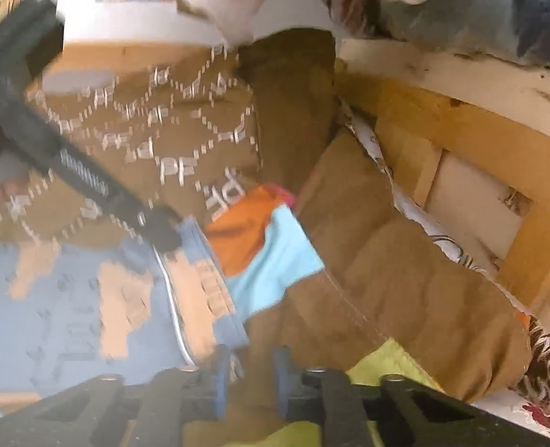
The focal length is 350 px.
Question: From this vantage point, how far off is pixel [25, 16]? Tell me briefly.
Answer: Pixel [25, 16] sits 15.1 cm from the camera.

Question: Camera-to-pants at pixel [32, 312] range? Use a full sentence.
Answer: The scene depth at the pants at pixel [32, 312] is 19.9 cm.

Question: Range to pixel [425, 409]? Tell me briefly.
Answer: Looking through the camera, pixel [425, 409] is about 7.3 cm away.

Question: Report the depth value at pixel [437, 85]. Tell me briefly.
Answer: The distance between the lens and pixel [437, 85] is 39.4 cm.

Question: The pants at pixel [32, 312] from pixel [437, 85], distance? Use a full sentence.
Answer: Going straight from the pants at pixel [32, 312] to pixel [437, 85] covers 48.0 cm.

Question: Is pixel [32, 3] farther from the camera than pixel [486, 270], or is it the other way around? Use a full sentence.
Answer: Checking pixel [32, 3] against pixel [486, 270], the farther from the camera turns out to be pixel [486, 270].

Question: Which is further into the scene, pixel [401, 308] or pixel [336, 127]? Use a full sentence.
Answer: Of pixel [401, 308] and pixel [336, 127], the one sitting further away is pixel [336, 127].

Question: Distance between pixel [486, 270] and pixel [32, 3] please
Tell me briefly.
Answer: The distance of pixel [486, 270] from pixel [32, 3] is about 43.4 cm.

